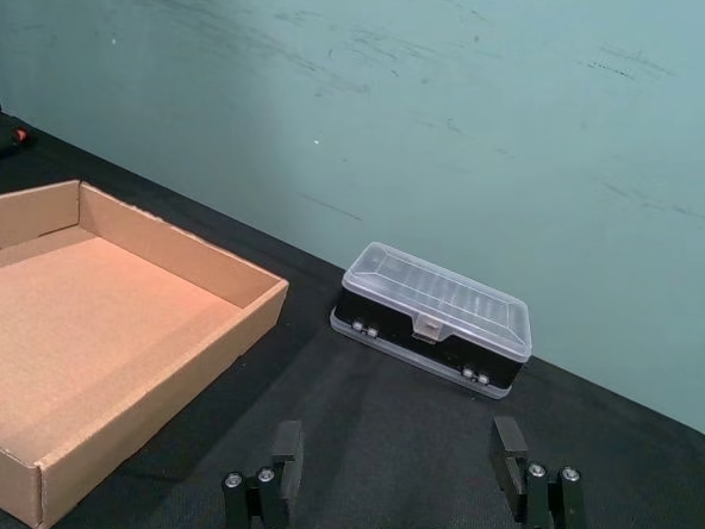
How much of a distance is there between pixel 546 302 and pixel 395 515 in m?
0.505

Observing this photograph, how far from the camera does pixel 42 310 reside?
29.9cm

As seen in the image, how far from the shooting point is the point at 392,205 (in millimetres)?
714

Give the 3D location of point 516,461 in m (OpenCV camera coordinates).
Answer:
(0.050, 0.060, 0.140)

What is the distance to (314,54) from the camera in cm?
67.7

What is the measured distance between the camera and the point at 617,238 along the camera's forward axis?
61.2 centimetres

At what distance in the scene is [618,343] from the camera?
0.657 meters

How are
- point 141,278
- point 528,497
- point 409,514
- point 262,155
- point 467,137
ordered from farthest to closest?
point 262,155 > point 467,137 > point 141,278 > point 409,514 > point 528,497

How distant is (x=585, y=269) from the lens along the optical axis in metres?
0.641

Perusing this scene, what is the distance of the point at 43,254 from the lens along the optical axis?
1.143 ft

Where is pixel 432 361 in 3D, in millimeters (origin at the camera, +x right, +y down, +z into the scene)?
(63, 76, 365)

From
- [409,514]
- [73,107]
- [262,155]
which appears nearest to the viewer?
[409,514]

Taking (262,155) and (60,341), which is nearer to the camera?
(60,341)

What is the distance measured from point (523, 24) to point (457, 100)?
11.7cm

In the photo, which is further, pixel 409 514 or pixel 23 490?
pixel 409 514

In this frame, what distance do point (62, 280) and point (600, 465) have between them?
0.408 meters

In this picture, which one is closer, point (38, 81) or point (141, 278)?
point (141, 278)

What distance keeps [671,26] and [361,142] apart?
39.8 centimetres

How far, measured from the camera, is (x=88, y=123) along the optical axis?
87.0cm

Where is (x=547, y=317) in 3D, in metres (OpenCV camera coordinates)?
(0.288, 0.078, 0.685)

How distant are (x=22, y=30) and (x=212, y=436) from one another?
36.94 inches

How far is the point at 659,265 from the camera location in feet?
1.981

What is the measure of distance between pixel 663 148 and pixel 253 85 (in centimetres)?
57.4
